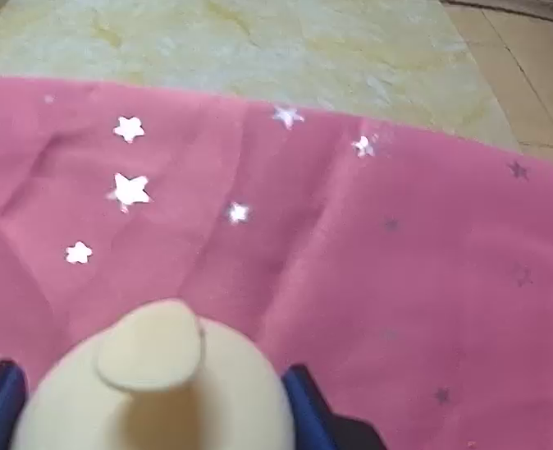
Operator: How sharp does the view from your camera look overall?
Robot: Rather soft and slightly blurry
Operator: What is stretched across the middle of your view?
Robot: It is a pink cloth decorated with shiny silver stars.
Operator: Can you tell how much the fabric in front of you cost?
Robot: No, I can't tell its price from the photo.
Operator: Tell me the distance from the camera to the point at 450,172.
Robot: Approx. 17.9cm
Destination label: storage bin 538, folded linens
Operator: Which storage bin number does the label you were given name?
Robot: The label names storage bin 538.
